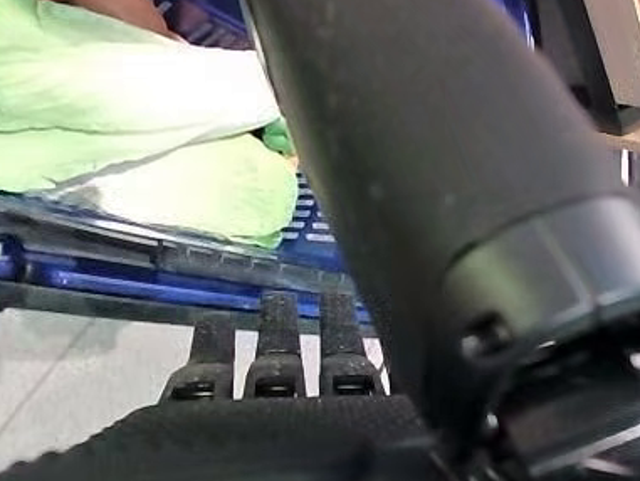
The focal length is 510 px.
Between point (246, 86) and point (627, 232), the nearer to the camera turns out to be point (627, 232).
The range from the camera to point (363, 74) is 7 cm.
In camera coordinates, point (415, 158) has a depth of 6 cm.
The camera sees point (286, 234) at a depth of 56 cm.
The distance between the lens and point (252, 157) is 53 cm.
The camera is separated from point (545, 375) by 6 cm.
